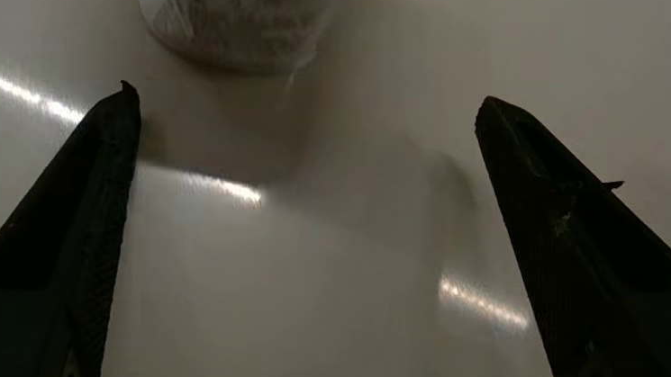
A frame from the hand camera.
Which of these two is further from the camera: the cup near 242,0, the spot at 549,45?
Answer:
spot at 549,45
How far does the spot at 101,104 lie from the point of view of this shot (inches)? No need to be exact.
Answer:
4
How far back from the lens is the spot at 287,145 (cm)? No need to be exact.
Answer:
13
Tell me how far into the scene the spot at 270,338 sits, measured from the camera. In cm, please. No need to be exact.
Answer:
12
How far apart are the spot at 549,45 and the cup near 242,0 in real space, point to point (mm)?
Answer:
93
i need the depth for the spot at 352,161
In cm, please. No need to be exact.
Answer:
14
